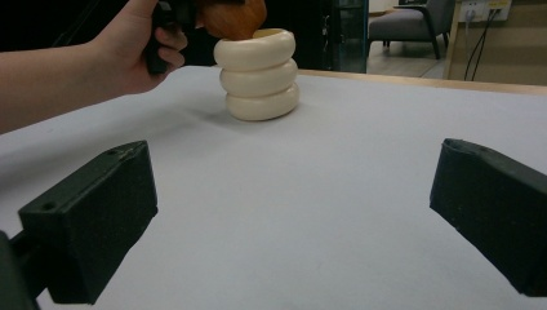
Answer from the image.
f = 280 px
The z-distance from the camera to point x=354, y=71 is 202.5 cm.
Depth-wise, of point x=383, y=96 and point x=519, y=18, the nearer is point x=383, y=96.
The z-distance from the camera to point x=207, y=261 is 18.1 cm.
Point x=505, y=14 has a depth from the camera of 115.6 cm.
Of point x=450, y=234 and point x=89, y=206, the more distant from the viewpoint is point x=450, y=234.
The vector from point x=383, y=96 to point x=450, y=234 has a length of 25.4 cm.
